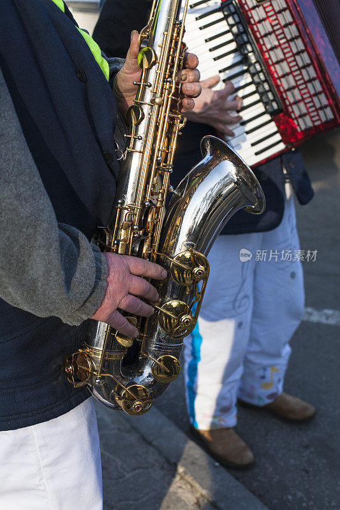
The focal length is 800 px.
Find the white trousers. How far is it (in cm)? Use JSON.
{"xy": [245, 324], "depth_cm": 211.5}
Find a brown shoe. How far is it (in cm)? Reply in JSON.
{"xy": [226, 447], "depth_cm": 214.1}
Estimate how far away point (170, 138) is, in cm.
159.0
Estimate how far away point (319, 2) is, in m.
1.943
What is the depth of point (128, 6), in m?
2.019
